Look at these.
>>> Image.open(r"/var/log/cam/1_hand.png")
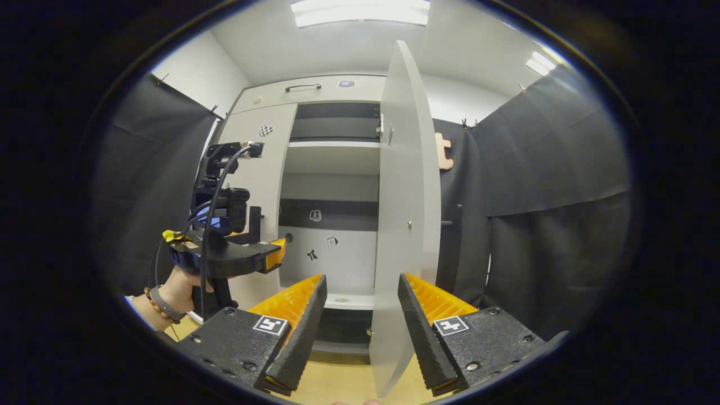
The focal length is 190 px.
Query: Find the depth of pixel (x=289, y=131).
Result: 403 millimetres
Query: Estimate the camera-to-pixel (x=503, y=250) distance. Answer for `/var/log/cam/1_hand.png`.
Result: 776 millimetres
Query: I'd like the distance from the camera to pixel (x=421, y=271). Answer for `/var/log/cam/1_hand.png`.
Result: 131 millimetres
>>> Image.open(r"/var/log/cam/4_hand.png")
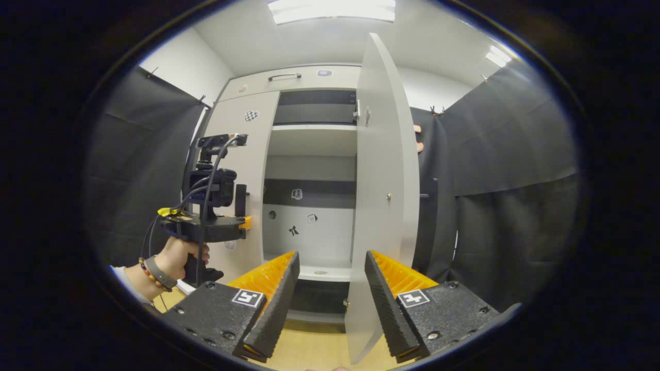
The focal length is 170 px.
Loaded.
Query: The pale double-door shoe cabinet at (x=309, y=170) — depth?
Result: 715 millimetres
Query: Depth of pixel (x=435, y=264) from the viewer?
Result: 860 millimetres
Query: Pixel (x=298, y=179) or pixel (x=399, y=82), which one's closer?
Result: pixel (x=399, y=82)
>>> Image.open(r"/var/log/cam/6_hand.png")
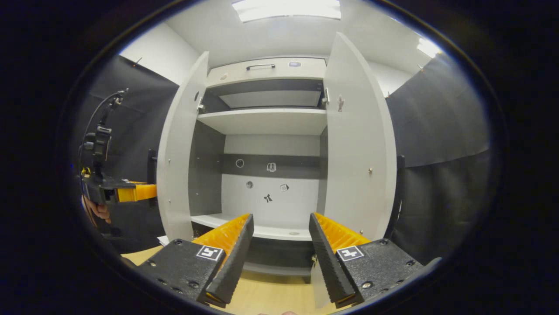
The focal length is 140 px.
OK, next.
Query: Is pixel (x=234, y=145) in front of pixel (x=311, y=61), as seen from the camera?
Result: no
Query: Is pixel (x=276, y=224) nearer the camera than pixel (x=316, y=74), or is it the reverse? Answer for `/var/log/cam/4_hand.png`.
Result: pixel (x=316, y=74)
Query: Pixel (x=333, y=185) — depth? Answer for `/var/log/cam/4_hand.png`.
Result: 705 millimetres
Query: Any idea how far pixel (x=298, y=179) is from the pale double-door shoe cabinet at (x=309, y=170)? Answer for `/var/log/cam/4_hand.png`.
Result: 68 millimetres
